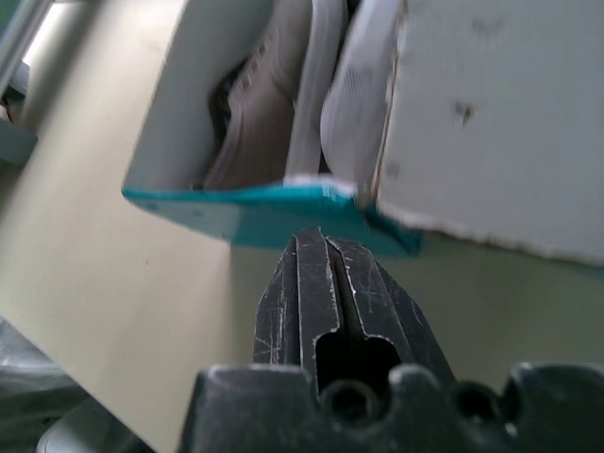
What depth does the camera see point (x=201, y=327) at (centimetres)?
19.3 cm.

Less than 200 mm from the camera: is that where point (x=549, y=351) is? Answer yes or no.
Yes.

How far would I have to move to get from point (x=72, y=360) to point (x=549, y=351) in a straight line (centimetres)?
25.1 cm.

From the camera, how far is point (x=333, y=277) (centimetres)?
7.0 cm.

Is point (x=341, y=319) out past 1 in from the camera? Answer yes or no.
Yes.

